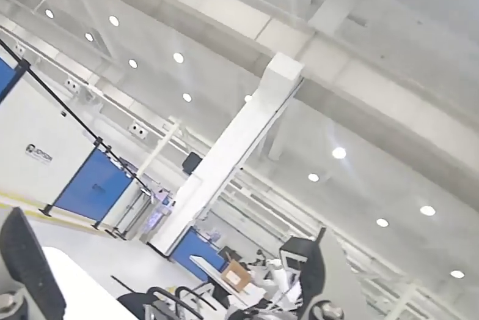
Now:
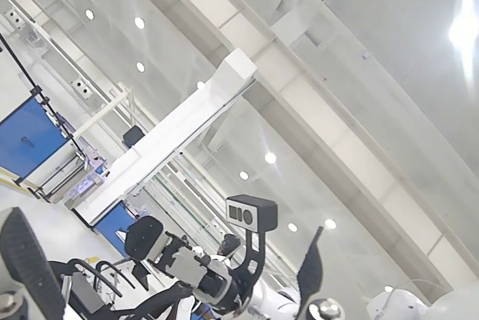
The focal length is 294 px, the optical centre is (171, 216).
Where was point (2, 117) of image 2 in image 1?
[73, 171]
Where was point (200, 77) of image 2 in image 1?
[247, 91]
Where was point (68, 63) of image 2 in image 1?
[122, 112]
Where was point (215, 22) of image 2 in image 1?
[250, 34]
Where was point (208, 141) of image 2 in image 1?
[268, 150]
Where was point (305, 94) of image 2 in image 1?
[363, 78]
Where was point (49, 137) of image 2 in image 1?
[116, 180]
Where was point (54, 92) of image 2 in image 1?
[115, 139]
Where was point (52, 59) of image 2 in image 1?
[108, 111]
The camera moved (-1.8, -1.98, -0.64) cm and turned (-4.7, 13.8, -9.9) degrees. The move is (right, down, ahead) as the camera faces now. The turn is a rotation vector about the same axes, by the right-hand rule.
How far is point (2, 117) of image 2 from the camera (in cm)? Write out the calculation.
Match in image 1: (73, 171)
Lens distortion: too large to triangulate
Estimated depth: about 309.0 cm
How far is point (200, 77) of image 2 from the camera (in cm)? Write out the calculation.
Match in image 1: (247, 91)
Lens distortion: small
Corrected for the turn = (247, 91) rotated by (4.7, -13.8, 9.9) degrees = (198, 76)
Parallax in x = 198 - 200 = -2 px, too small to triangulate
Estimated depth: about 482.5 cm
